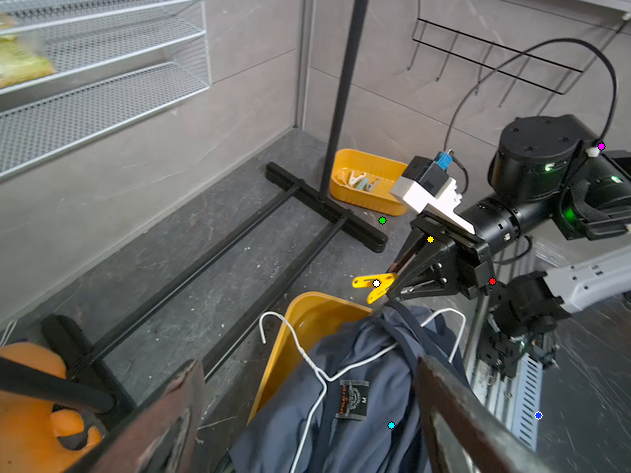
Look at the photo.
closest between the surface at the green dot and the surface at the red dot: the surface at the red dot
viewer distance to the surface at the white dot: 0.31 m
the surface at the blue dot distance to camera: 0.50 m
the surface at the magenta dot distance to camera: 0.24 m
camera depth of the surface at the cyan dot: 0.31 m
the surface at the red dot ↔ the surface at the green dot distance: 0.45 m
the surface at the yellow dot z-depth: 0.30 m
